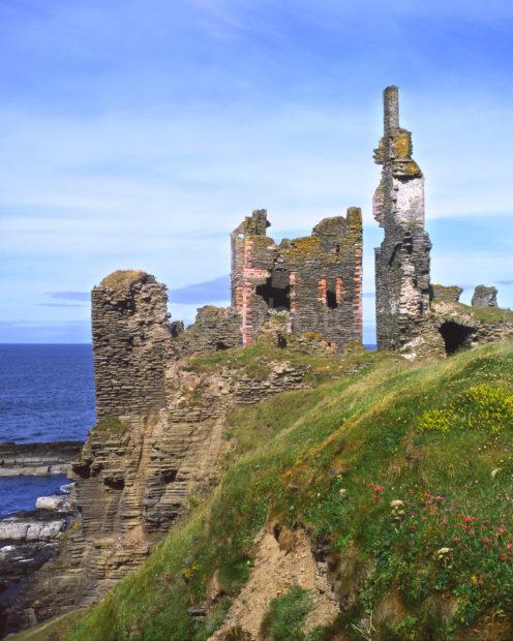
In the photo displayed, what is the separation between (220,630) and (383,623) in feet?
13.8

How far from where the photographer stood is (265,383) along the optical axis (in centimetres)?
2495

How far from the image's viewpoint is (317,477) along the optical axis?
1405 centimetres

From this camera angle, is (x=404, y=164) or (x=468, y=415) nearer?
(x=468, y=415)

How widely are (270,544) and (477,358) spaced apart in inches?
260

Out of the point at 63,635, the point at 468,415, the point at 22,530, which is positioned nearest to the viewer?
the point at 468,415

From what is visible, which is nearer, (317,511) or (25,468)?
(317,511)

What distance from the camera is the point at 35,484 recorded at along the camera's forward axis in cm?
6238

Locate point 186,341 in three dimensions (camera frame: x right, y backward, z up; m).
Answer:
(-2.93, -33.59, -0.89)

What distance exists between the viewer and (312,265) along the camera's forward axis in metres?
36.7

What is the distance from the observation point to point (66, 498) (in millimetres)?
51469

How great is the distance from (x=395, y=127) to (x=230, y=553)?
24.1 m

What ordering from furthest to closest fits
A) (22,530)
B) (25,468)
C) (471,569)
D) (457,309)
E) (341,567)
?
(25,468) > (22,530) > (457,309) > (341,567) > (471,569)

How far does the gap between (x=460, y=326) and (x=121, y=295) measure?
1363 centimetres

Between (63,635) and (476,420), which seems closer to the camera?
(476,420)

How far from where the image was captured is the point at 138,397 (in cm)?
2911

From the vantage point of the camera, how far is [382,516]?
11.6 metres

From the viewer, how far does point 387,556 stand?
10.7 metres

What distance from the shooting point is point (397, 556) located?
10.5 meters

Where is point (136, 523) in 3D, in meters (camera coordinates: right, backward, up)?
(-3.89, -25.81, -6.55)

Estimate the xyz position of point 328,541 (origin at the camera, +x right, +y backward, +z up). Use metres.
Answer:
(1.09, -12.16, -3.36)

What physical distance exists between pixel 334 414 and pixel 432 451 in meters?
6.32

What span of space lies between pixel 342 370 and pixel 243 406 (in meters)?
3.70
